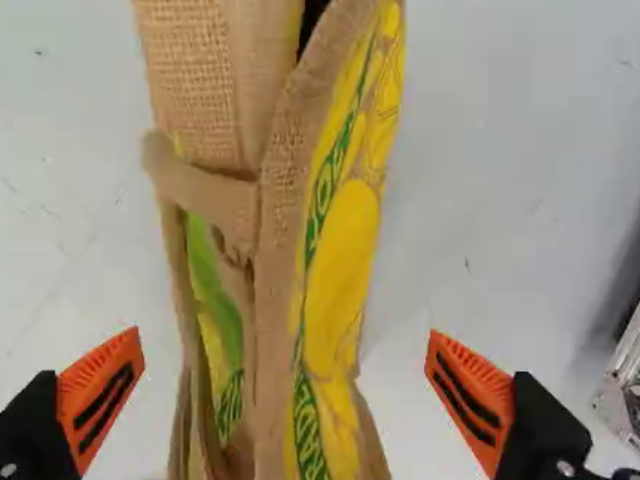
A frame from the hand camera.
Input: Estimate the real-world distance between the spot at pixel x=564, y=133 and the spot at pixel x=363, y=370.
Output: 0.357 m
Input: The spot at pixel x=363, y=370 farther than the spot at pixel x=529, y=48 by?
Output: 0.115 m
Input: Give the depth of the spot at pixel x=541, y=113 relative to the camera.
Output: 0.392 m
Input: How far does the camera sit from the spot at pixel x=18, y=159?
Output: 0.330 m
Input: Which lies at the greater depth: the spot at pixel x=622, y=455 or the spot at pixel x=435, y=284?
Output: the spot at pixel x=622, y=455
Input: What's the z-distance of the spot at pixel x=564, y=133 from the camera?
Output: 0.404 m
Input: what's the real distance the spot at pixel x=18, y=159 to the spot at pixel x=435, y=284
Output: 0.477 m
